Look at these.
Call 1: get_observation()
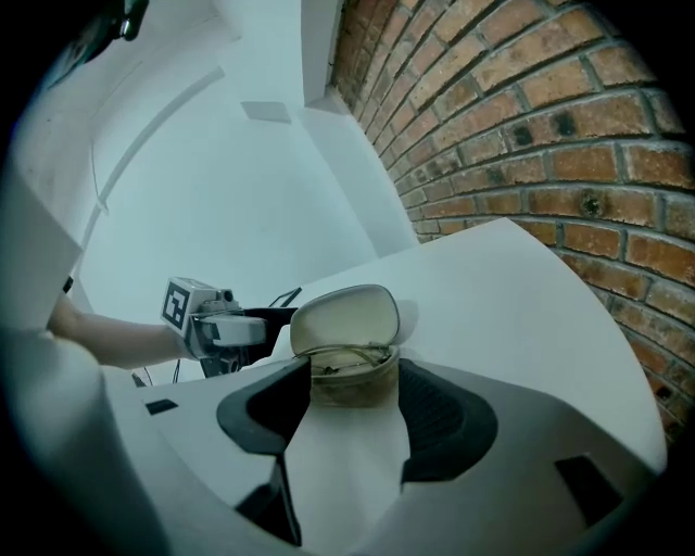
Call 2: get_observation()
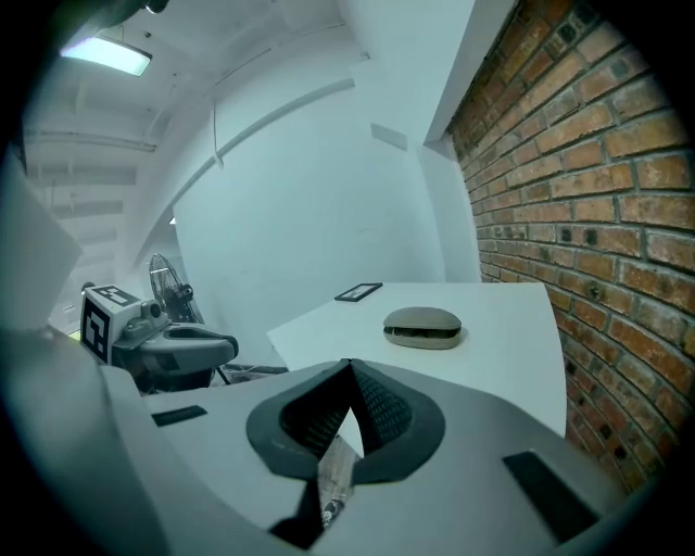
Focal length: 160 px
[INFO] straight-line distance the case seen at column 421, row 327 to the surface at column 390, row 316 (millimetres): 87
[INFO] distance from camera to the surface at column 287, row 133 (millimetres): 898
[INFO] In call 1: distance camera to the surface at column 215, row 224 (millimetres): 649
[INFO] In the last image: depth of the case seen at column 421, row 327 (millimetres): 297
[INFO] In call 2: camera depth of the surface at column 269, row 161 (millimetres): 967
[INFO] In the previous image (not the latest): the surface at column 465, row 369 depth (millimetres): 108
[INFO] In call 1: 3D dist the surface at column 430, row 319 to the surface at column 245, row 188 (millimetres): 871
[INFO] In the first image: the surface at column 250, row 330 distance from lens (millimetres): 148
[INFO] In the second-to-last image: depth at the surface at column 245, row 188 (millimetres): 636
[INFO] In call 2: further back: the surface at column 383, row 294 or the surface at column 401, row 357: surface at column 383, row 294
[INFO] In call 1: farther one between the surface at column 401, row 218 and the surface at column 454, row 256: surface at column 401, row 218
